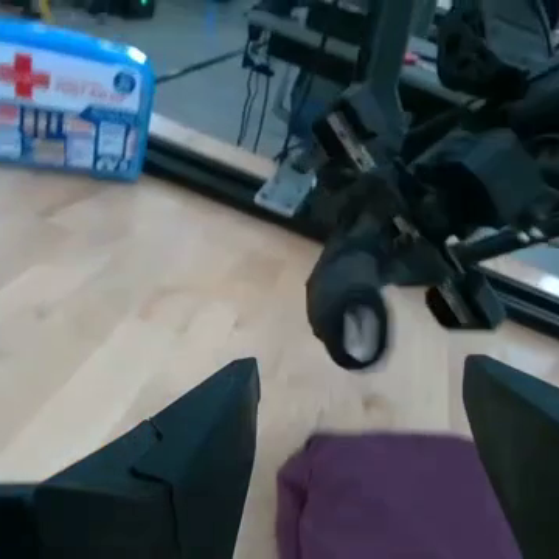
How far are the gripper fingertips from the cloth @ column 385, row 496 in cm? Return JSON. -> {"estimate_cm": 18.8}
